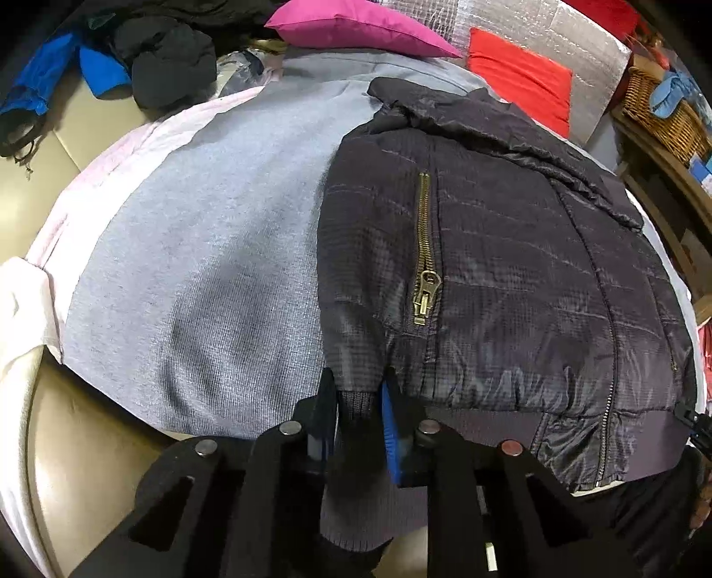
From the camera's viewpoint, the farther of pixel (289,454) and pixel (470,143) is pixel (470,143).
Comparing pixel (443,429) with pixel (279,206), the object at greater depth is pixel (279,206).
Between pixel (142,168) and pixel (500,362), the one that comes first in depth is pixel (500,362).
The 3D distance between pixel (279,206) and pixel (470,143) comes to 8.2 inches.
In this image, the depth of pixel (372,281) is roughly 5.5 inches.
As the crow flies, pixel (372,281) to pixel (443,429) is 3.4 inches.
